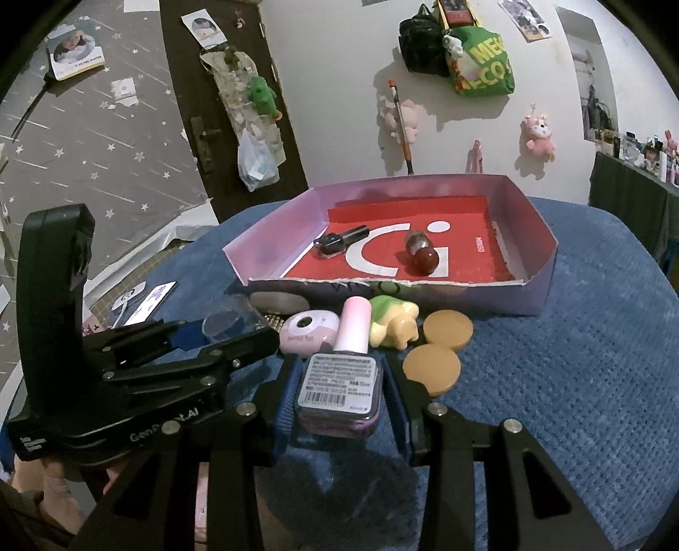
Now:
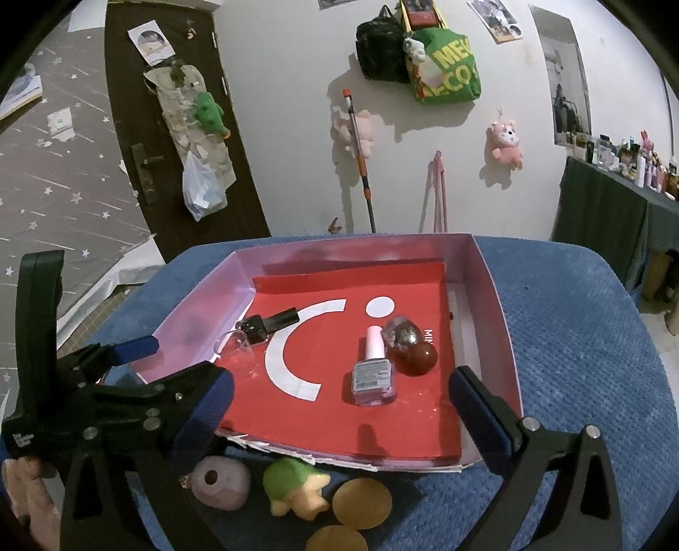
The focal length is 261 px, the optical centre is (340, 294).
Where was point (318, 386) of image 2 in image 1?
[396, 268]
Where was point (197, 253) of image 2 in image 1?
[260, 208]
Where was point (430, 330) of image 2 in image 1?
[480, 237]
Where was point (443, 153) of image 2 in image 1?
[481, 143]
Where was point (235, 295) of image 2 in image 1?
[310, 224]
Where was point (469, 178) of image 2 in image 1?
[505, 167]
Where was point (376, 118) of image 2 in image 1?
[419, 108]
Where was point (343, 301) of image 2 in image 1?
[407, 224]
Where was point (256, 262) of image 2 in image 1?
[330, 199]
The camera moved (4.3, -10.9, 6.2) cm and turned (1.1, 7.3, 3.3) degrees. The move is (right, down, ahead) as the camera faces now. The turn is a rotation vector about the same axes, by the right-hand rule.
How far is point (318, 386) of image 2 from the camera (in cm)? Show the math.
Match in image 1: (396, 268)
Lens distortion: small
With the camera's turn undone = (396, 268) rotated by (-1.1, -7.3, -3.3) degrees = (361, 271)
Shift in y = 271 - 386 = -115 px
Pixels from centre = 271 - 294 = -23 px
Depth = (focal length * move down - pixels from centre * move ahead) / shift = (261 * (-10.9) - (-23) * 6.2) / (-115) = (-2844.9 - (-142.6)) / (-115) = -2702.3 / (-115) = 23.5 cm
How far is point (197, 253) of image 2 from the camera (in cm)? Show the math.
Match in image 1: (260, 208)
Lens distortion: too large to triangulate
Depth ≈ 60.2 cm
